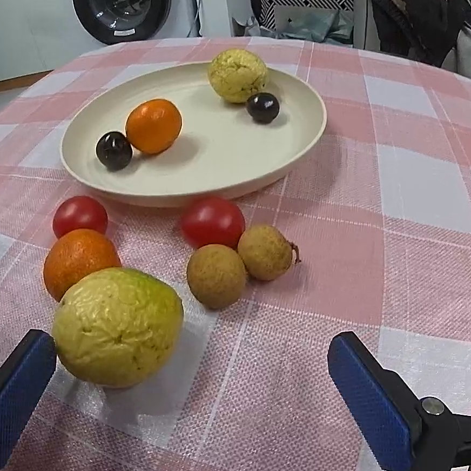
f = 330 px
Prompt: If a hand at the photo's centre reaches for the orange at (79,262), does it go right or left?
Response: left

Prompt: To help a person at the camera spot the yellow guava at (238,76), should I tell them it's left or right of the loose yellow-green guava at (116,327)?
Response: right

Prompt: If the dark plum and the loose yellow-green guava at (116,327) were slid sideways until both sat on one line of sight from the camera, which would block the view of the other, the dark plum or the loose yellow-green guava at (116,327)?
Response: the loose yellow-green guava

Prompt: Using column numbers that increase to the right, is the column of the yellow guava at (238,76) the smaller number compared with the orange at (79,262)?
Response: no

Prompt: If a robot cleared objects in order of distance from the camera, farthest first, would the dark plum be cleared before the orange at (79,262)?
Response: yes

Prompt: To put the dark plum dead centre, is aiming the camera a bit more to the left the correct fix?
Response: yes

